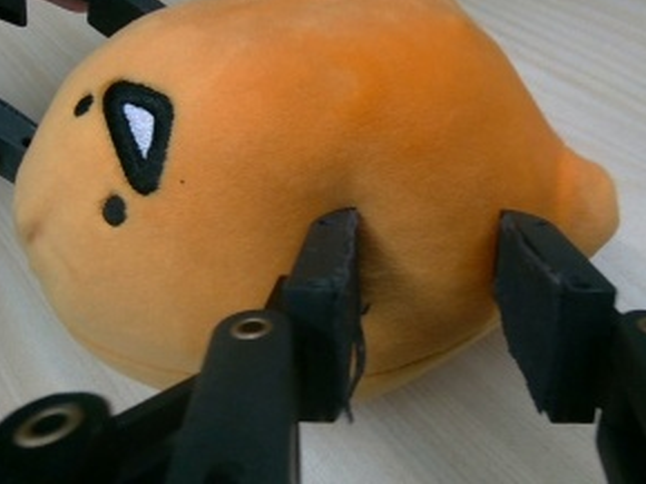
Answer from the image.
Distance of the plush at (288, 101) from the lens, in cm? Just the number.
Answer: 8.6
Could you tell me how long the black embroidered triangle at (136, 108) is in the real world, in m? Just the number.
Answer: 0.019
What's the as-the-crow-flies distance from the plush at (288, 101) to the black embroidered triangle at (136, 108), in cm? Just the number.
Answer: 3.0
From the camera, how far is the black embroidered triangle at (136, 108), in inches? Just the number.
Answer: 3.5
